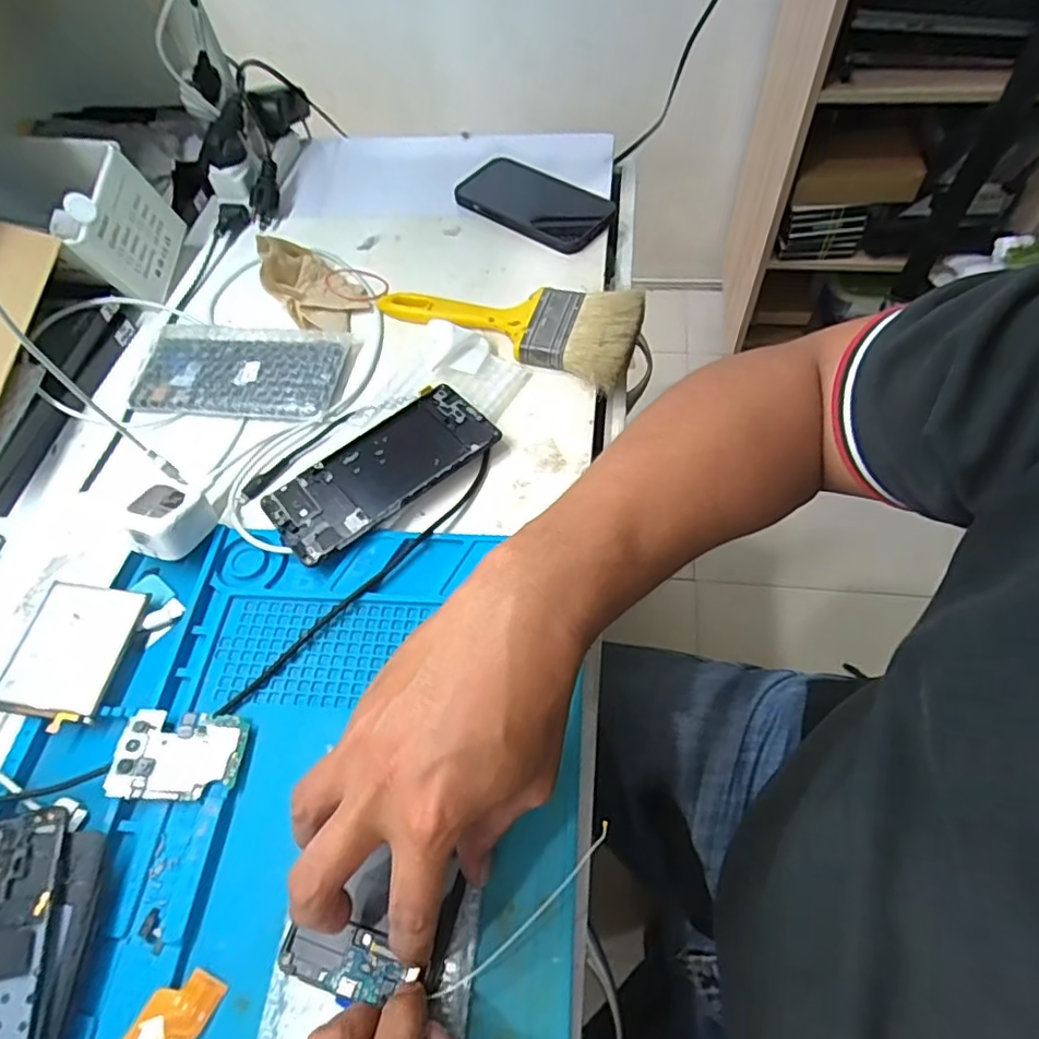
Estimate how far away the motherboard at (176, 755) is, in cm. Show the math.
Edges: (113, 753), (240, 765)
Actual size ≈ 7.0 cm
Apparent size = √((240 - 113)² + (765 - 753)²) = 128 px
Focal length ≈ 630 px
Distance = focal length · actual size / apparent size = 630 · 7.0 / 128 = 34.5 cm
